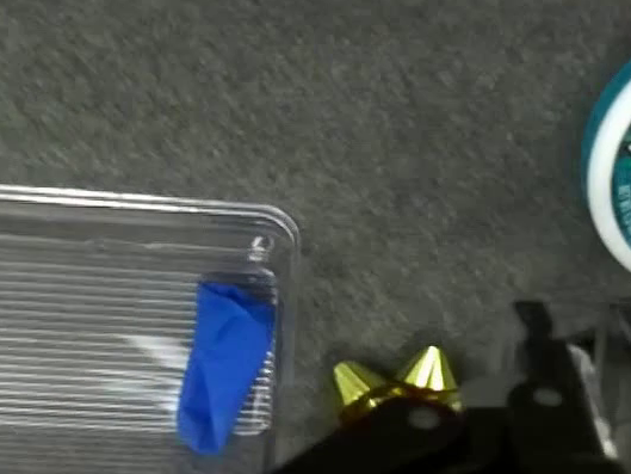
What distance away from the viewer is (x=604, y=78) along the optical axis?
23.7 cm

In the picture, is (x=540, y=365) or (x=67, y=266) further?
(x=67, y=266)

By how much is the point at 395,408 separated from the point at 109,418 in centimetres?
19.3

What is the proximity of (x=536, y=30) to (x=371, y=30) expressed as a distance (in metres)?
0.044

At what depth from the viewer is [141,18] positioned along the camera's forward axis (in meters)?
0.236

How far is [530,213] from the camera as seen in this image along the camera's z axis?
256 millimetres

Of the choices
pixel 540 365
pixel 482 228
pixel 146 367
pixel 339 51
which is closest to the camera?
pixel 540 365

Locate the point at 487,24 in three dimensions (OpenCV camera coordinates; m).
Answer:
(0.046, -0.057, 0.232)

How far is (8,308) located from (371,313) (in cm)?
10.9

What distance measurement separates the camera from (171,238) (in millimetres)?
264

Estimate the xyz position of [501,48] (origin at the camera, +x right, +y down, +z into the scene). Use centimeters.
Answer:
(5.0, -5.1, 23.4)

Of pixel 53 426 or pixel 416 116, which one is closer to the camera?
pixel 416 116

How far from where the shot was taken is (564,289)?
267 mm

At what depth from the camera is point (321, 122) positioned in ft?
0.808

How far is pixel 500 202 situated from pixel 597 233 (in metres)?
0.032

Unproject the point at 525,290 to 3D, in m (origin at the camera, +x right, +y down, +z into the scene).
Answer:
(0.066, 0.017, 0.268)

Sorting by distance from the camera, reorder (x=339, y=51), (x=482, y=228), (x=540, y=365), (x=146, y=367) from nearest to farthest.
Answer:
(x=540, y=365) → (x=339, y=51) → (x=482, y=228) → (x=146, y=367)

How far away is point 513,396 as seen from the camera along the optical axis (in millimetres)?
126

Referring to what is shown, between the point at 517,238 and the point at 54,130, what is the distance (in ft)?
0.442

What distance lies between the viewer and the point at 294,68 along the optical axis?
24.0 cm

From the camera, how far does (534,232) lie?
259mm

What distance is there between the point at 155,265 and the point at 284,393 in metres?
0.060
